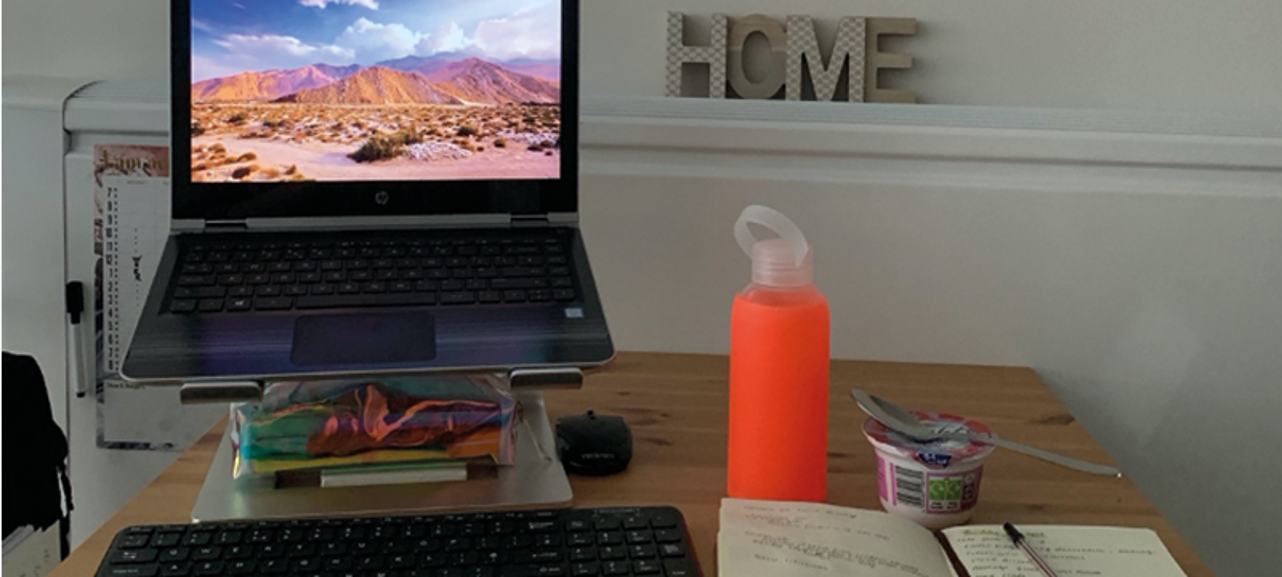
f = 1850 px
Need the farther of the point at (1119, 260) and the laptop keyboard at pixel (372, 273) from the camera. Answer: I'd go with the point at (1119, 260).
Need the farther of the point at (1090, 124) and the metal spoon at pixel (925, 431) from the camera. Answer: I'd go with the point at (1090, 124).
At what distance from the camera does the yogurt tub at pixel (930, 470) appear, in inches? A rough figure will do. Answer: It's roughly 46 in from the lens.
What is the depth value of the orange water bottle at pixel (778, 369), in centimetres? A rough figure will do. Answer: 118 cm or so.
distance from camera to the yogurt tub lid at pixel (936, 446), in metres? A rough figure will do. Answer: Roughly 1.19 m from the viewpoint.
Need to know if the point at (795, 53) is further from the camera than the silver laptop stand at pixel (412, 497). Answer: yes
